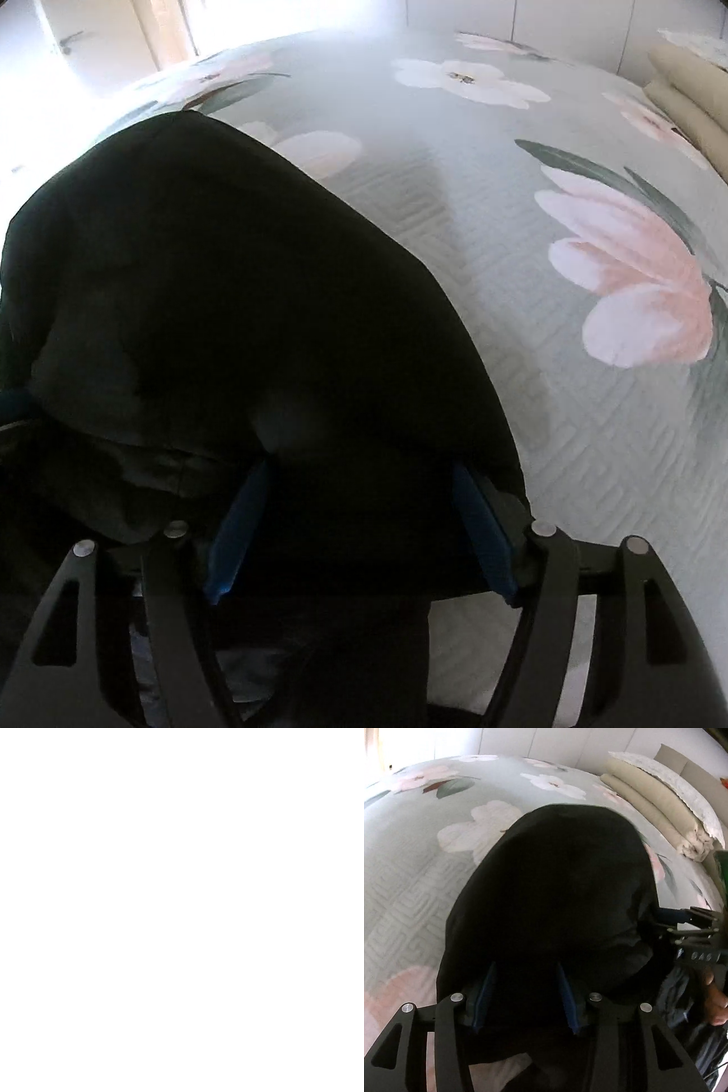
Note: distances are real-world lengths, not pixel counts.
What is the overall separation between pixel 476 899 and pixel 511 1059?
0.12m

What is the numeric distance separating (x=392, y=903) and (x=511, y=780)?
389 millimetres

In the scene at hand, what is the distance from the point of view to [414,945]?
0.350ft

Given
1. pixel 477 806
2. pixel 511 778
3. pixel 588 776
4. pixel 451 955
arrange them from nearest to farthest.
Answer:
pixel 451 955 < pixel 477 806 < pixel 511 778 < pixel 588 776

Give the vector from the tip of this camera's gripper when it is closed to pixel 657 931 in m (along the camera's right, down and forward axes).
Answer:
(0.142, -0.020, 0.039)

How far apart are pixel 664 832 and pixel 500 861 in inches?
30.70

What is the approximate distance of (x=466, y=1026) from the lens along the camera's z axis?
0.05 m

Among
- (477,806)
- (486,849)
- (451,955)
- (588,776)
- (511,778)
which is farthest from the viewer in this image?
(588,776)

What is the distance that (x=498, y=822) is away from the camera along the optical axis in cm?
21.9

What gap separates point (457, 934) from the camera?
0.286 ft

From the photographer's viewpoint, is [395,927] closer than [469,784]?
Yes

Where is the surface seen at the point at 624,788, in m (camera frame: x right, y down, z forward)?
(0.412, -0.612, 0.645)

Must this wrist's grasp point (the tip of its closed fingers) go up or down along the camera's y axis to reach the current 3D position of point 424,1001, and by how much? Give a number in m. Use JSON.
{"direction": "down", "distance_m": 0.024}

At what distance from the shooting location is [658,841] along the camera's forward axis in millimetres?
463

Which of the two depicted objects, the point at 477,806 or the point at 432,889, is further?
the point at 477,806

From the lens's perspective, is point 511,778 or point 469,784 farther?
point 511,778

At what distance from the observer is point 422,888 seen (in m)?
0.13

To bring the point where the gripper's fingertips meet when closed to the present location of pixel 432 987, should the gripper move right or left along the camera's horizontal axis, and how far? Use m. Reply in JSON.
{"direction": "left", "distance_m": 0.068}

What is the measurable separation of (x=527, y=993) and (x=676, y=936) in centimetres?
16.2

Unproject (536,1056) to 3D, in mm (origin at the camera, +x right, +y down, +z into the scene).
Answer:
(-4, 107, 93)

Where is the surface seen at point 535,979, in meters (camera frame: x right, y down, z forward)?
(-0.007, 0.049, 0.114)

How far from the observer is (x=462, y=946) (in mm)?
87

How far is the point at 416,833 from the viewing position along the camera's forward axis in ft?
0.54

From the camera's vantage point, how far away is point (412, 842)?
0.15m

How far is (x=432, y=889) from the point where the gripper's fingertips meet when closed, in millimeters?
111

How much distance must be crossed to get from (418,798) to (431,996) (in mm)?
342

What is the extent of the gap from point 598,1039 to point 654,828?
75.7 centimetres
